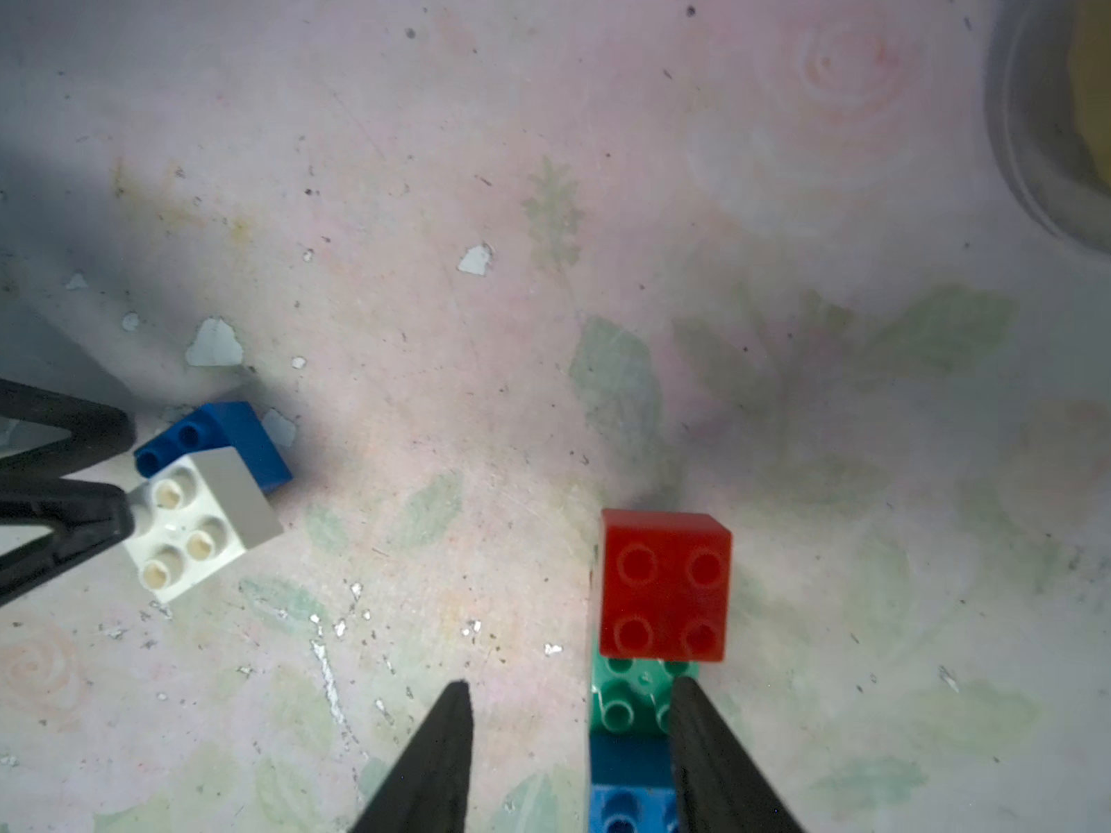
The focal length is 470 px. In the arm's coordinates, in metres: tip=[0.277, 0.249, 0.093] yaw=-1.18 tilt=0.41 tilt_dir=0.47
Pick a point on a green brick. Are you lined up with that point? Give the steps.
Green brick: at (630, 684)
Spot straight below the gripper: (567, 560)
Gap right in the picture ≈ 0.019 m
Gap up in the picture ≈ -0.022 m
Picture right, in the arm's axes = (cos(yaw), sin(yaw)) = (cos(-1.18), sin(-1.18)) = (0.381, -0.925)
Picture up, in the arm's axes = (-sin(yaw), cos(yaw)) = (0.925, 0.381)
Move = gap right × picture right + gap up × picture up = 0.019 × (0.381, -0.925) + (-0.022) × (0.925, 0.381) = (-0.013, -0.026) m
New position = tip + move = (0.277, 0.249) + (-0.013, -0.026) = (0.264, 0.223) m
Distance to move = √((-0.013)² + (-0.026)²) = 0.029 m
Lined up (within 0.02 m)? 0.029 ≥ 0.02, so no
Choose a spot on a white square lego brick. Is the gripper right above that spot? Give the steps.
White square lego brick: at (203, 516)
Spot straight below the gripper: (567, 560)
Gap right in the picture ≈ -0.109 m
Gap up in the picture ≈ 0.022 m
Picture right, in the arm's axes = (cos(yaw), sin(yaw)) = (cos(-1.18), sin(-1.18)) = (0.381, -0.925)
Picture up, in the arm's axes = (-sin(yaw), cos(yaw)) = (0.925, 0.381)
Move = gap right × picture right + gap up × picture up = -0.109 × (0.381, -0.925) + 0.022 × (0.925, 0.381) = (-0.021, 0.109) m
New position = tip + move = (0.277, 0.249) + (-0.021, 0.109) = (0.256, 0.358) m
Distance to move = √((-0.021)² + 0.109²) = 0.111 m
Lined up (within 0.02 m)? 0.111 ≥ 0.02, so no
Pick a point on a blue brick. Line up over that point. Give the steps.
Blue brick: at (222, 423)
Spot straight below the gripper: (567, 560)
Gap right in the picture ≈ -0.117 m
Gap up in the picture ≈ 0.047 m
Picture right, in the arm's axes = (cos(yaw), sin(yaw)) = (cos(-1.18), sin(-1.18)) = (0.381, -0.925)
Picture up, in the arm's axes = (-sin(yaw), cos(yaw)) = (0.925, 0.381)
Move = gap right × picture right + gap up × picture up = -0.117 × (0.381, -0.925) + 0.047 × (0.925, 0.381) = (-0.001, 0.126) m
New position = tip + move = (0.277, 0.249) + (-0.001, 0.126) = (0.276, 0.375) m
Distance to move = √((-0.001)² + 0.126²) = 0.126 m
Already lined up (within 0.02 m)? 0.126 ≥ 0.02, so no
